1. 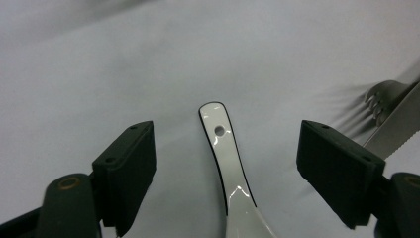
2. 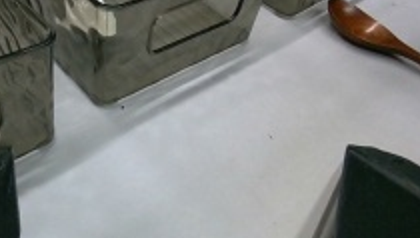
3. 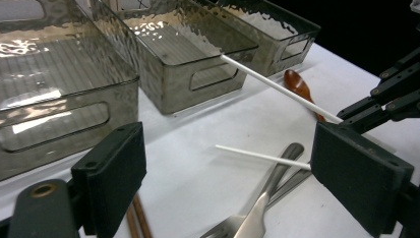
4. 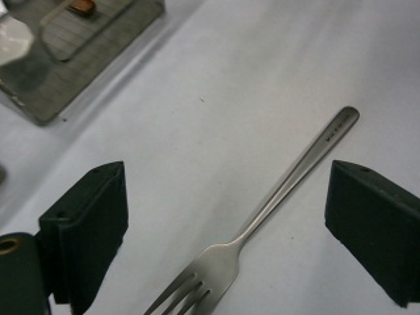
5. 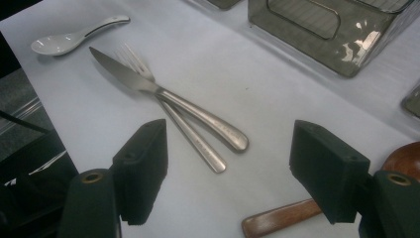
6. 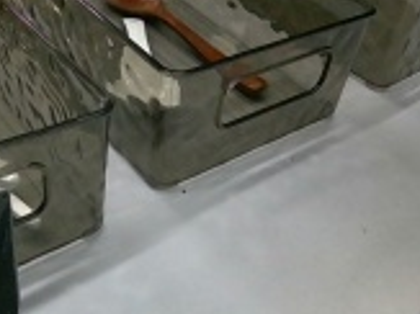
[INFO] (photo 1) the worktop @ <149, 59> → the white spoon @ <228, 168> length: 9 centimetres
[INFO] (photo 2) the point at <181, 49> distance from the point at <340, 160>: 13 centimetres
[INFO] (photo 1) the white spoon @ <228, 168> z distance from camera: 14 centimetres
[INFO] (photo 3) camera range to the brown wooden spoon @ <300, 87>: 37 centimetres
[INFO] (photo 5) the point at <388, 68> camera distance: 22 centimetres
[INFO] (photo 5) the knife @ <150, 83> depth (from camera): 24 centimetres
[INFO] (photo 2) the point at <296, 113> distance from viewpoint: 32 centimetres
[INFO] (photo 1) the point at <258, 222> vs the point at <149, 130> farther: the point at <258, 222>
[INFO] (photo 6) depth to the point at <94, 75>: 31 centimetres
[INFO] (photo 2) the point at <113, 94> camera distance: 28 centimetres
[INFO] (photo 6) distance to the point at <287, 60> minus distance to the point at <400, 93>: -12 centimetres
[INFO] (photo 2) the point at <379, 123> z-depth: 33 centimetres
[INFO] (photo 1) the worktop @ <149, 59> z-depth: 14 centimetres
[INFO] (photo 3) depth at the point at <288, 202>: 23 centimetres
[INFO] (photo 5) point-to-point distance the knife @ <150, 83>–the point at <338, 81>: 20 centimetres
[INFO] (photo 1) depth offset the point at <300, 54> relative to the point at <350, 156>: 8 centimetres
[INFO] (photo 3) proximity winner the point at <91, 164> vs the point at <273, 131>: the point at <91, 164>
